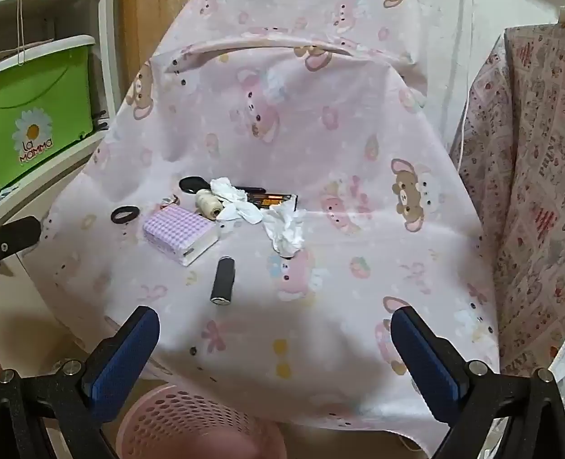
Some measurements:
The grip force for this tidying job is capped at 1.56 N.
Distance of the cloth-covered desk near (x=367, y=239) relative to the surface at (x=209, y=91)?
Approximately 260 millimeters.
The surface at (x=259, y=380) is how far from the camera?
Approximately 181 millimeters.
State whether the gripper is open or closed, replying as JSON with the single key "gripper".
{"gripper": "open"}
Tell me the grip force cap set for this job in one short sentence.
The grip force cap is 1.56 N.
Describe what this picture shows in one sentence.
A gripper faces a surface draped in pale cloth with a pink cartoon print, on which sit a purple checked packet, crumpled white tissues and several small dark items, with a pink basket below and a green container on the left.
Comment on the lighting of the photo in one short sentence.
The scene is brightly and fairly evenly lit.
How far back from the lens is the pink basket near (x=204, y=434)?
Approximately 446 millimeters.
